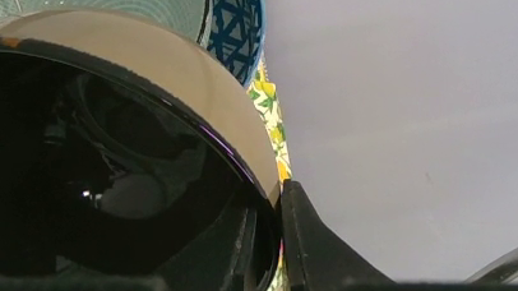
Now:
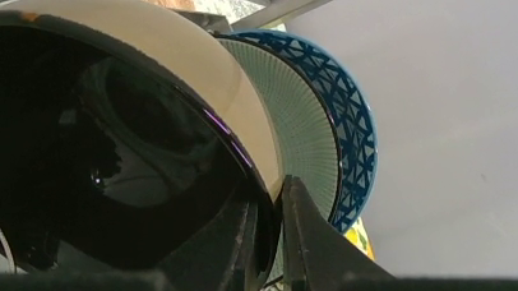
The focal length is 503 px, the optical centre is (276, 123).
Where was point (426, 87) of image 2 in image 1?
[385, 80]
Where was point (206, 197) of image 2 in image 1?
moved
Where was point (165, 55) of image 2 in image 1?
moved
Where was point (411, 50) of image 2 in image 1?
[376, 41]
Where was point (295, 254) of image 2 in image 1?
on the gripper
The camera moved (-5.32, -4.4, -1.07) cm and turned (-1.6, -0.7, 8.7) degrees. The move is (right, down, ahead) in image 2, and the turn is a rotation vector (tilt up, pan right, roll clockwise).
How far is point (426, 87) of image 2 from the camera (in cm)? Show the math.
Same point in image 1: (385, 80)
Lens distortion: small
Without the rotation = (385, 80) rotated by (1.6, 0.7, -8.7) degrees = (383, 49)
Parallax in x = 383 - 426 = -43 px
Pixels from centre = 383 - 276 = 107 px
Depth = (focal length × move right - pixels from centre × move ahead) / parallax = (503 × (-5.32) - 107 × (-1.07)) / (-43) = (-2675.96 - (-114.49)) / (-43) = -2561.47 / (-43) = 59.6 cm
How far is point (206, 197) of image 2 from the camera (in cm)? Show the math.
Same point in image 1: it moved, so can't triangulate
Estimated depth ≈ 18.0 cm
